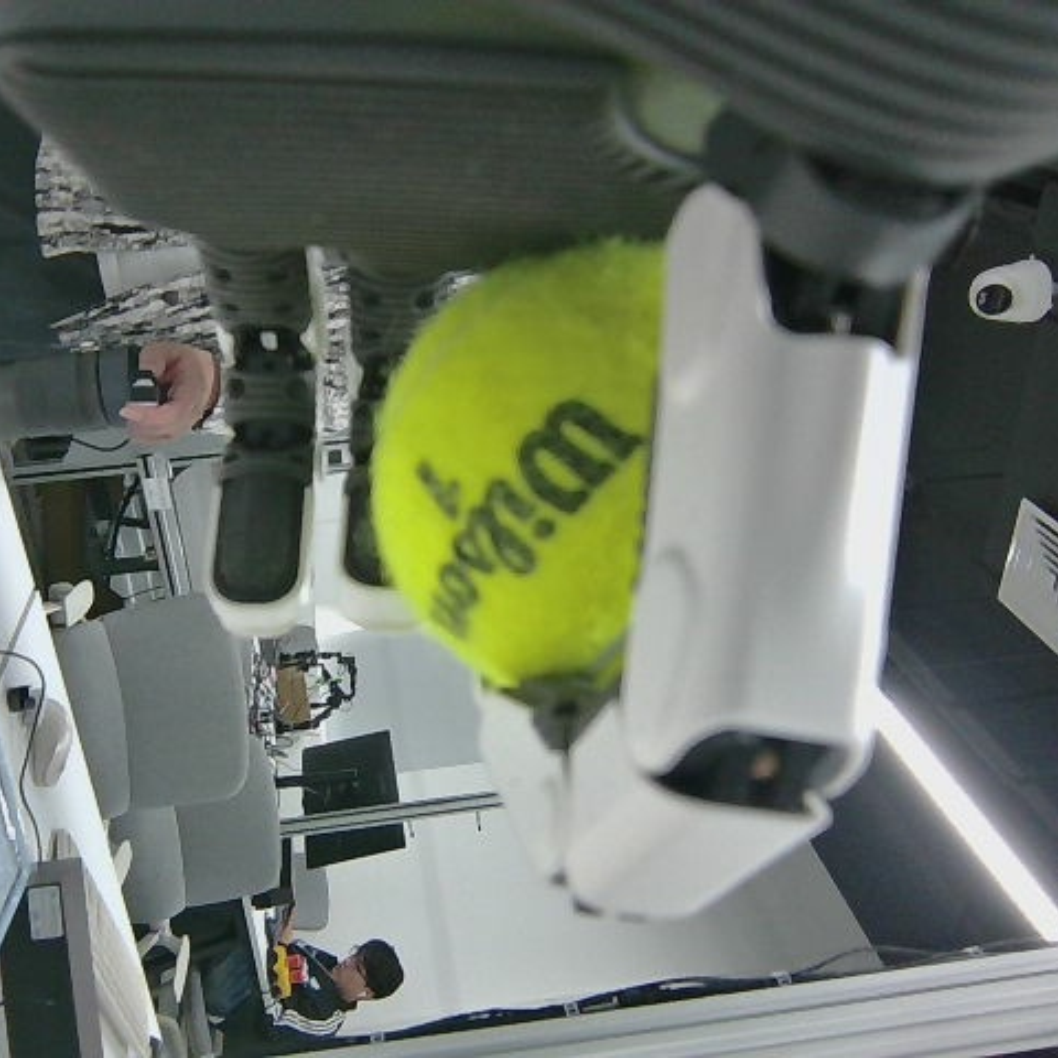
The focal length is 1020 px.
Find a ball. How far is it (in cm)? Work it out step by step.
Pixel: (514, 441)
Edge pixels: (491, 681), (530, 259)
Apparent span = √((530 - 491)² + (681 - 259)²) = 424 px
Real span ≈ 4.5 cm
Distance = focal length · real span / apparent span = 1020 · 4.5 / 424 = 10.8 cm
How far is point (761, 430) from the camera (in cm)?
7.1
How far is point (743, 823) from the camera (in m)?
0.08
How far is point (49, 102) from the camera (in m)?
0.08
